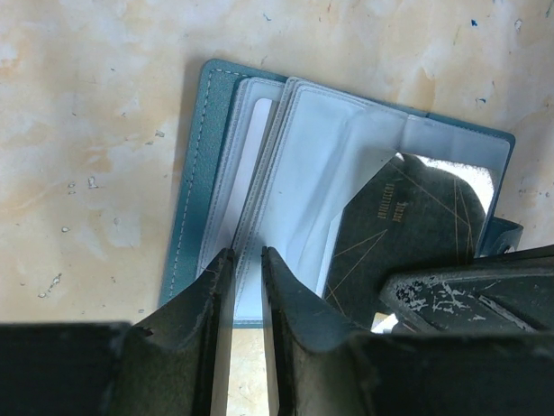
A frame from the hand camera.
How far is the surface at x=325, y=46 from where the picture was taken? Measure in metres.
It's 0.148 metres away.
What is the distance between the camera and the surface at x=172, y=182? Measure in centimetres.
It's roughly 13.9 centimetres from the lens.
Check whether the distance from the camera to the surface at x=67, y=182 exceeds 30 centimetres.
No.
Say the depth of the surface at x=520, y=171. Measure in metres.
About 0.210 metres.
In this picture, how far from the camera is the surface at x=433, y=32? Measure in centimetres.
Maybe 16.5 centimetres.
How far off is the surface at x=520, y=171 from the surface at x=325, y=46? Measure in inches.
Roughly 5.1 inches in a straight line.
